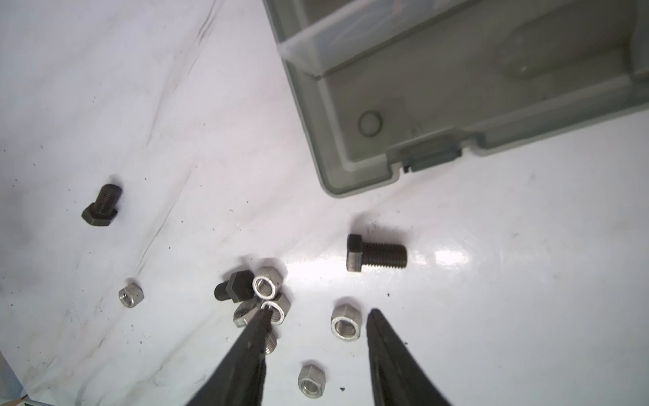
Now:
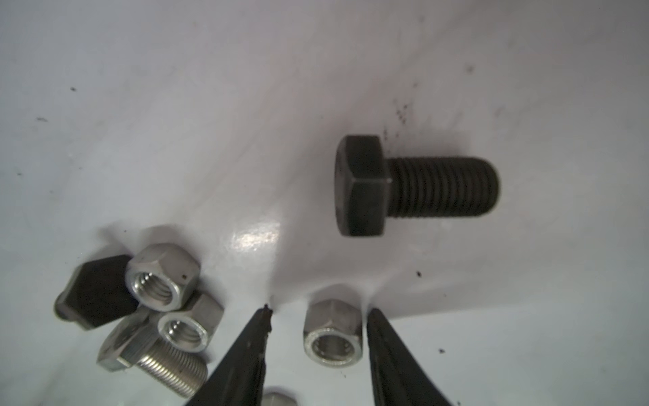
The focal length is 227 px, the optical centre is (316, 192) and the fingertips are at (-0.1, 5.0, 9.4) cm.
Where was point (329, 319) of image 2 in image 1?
[343, 312]
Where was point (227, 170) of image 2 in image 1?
[302, 238]
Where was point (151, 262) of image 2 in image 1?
[265, 274]
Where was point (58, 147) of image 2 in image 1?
[233, 221]
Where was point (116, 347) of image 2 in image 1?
[242, 315]
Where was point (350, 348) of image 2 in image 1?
[353, 330]
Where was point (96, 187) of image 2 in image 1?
[244, 239]
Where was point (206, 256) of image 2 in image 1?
[286, 275]
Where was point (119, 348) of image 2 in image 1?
[243, 315]
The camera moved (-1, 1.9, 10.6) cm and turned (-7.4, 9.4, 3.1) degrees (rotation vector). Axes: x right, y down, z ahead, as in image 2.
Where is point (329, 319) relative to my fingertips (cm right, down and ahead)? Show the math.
Same point in image 1: (343, 312)
Lens distortion: small, but non-square pixels can throw off triangulation
Depth by eye ≈ 8.9 cm
Right of the camera ≈ 0.5 cm
Down from the camera ≈ 4.7 cm
Offset = (right, down, depth) − fingertips = (0.5, 4.7, 8.9) − (-0.1, 5.0, 9.4) = (0.6, -0.3, -0.5) cm
Would the fingertips close on that exact spot? yes
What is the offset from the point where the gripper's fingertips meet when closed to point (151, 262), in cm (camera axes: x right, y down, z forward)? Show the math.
Same point in image 1: (265, 274)
Lens distortion: small
Corrected for the turn = (265, 274) rotated by (7.4, -9.4, -3.1) degrees = (231, 249)
Shift in x = 231 − 151 = 80 px
Pixels from centre = 231 − 316 = -85 px
Depth = (focal length × move right − pixels from centre × move ahead) ÷ shift = (227 × (-1) − (-85) × 10.6) ÷ 80 = (-227 − (-901)) ÷ 80 = 674 ÷ 80 = 8.4 cm
Right of the camera ≈ -6.1 cm
Down from the camera ≈ 2.4 cm
Offset = (right, down, depth) − fingertips = (-6.1, 2.4, 8.4) − (-0.1, 5.0, 9.4) = (-6.0, -2.6, -1.0) cm
Would the fingertips close on that exact spot? no
